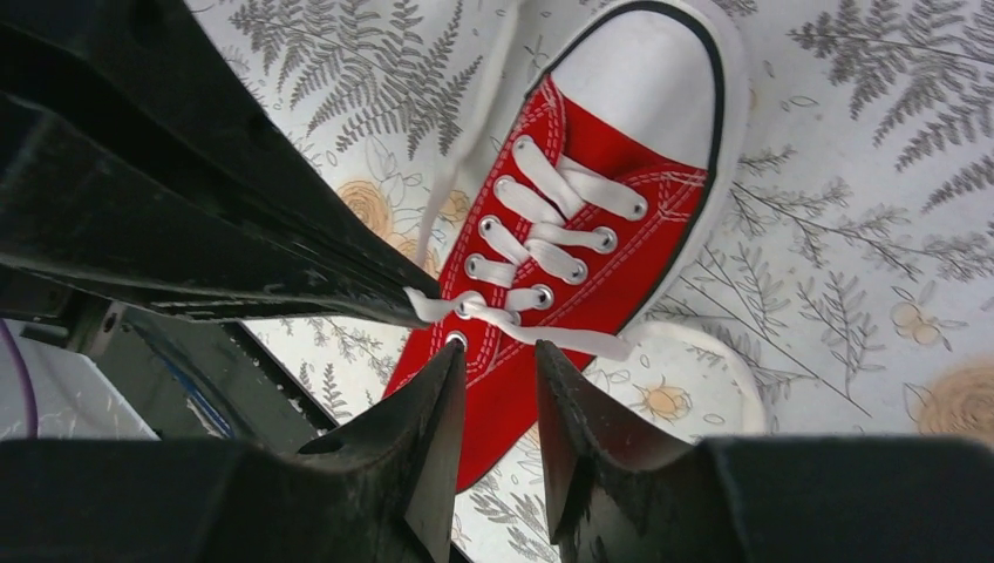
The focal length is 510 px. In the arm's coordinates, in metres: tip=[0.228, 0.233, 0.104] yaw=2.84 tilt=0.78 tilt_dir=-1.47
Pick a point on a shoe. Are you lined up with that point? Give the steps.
Shoe: pixel (594, 214)
Where the gripper would land if it went straight down: (548, 313)
Offset right in the picture ≈ 0.017 m
Offset up in the picture ≈ 0.038 m
Picture right, in the arm's axes = (cos(yaw), sin(yaw)) = (cos(2.84), sin(2.84)) = (-0.955, 0.297)
Picture up, in the arm's axes = (-sin(yaw), cos(yaw)) = (-0.297, -0.955)
Move = offset right × picture right + offset up × picture up = 0.017 × (-0.955, 0.297) + 0.038 × (-0.297, -0.955) = (-0.028, -0.031) m
Goal = tip + move = (0.228, 0.233) + (-0.028, -0.031) = (0.200, 0.202) m
Length of the move = √((-0.028)² + (-0.031)²) = 0.042 m
Lined up (within 0.02 m)? 0.042 ≥ 0.02, so no
